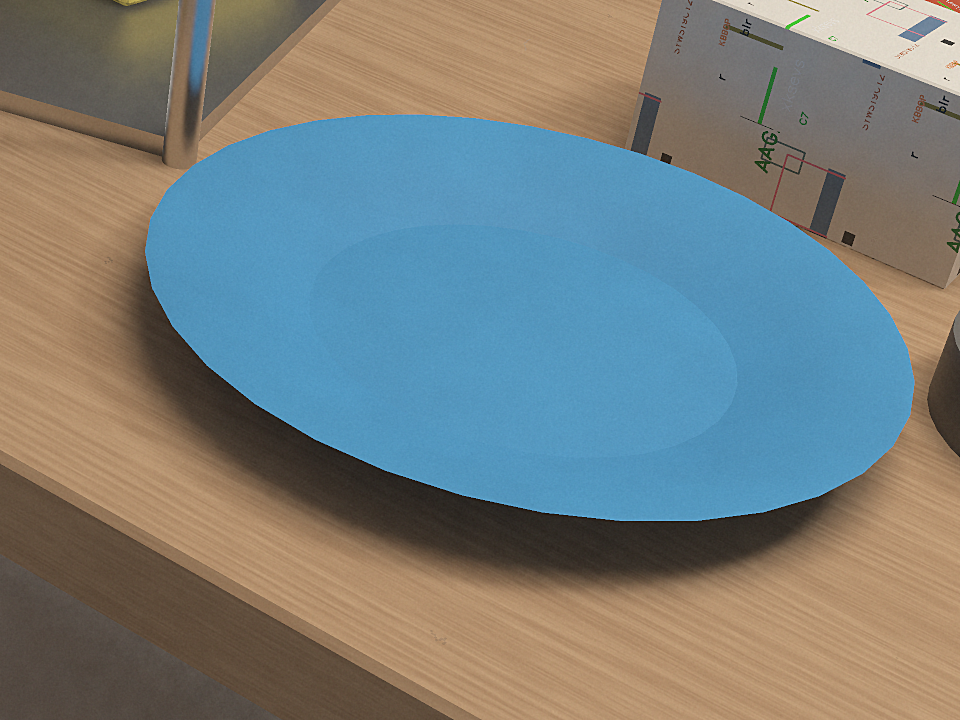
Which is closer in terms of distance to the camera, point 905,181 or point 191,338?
point 191,338

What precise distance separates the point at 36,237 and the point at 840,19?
0.274 metres

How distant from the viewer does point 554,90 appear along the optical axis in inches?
26.79

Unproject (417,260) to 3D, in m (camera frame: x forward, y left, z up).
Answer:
(0.540, 0.018, 0.029)

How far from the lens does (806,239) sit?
56.7 centimetres

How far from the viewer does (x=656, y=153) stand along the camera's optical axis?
0.637 meters

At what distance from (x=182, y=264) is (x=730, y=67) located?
21.6cm

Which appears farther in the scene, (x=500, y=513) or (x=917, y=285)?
(x=917, y=285)

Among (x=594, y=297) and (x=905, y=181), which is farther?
(x=905, y=181)

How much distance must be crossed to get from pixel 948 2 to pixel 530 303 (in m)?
0.383

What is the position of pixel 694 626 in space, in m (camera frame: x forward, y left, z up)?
(0.424, -0.050, -0.062)

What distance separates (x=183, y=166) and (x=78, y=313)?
0.096 metres

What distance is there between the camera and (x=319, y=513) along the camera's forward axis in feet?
1.422

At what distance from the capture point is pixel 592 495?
0.434 metres

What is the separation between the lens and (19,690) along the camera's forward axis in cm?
137.9

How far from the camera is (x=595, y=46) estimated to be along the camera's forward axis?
727 millimetres

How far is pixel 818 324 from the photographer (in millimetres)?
533
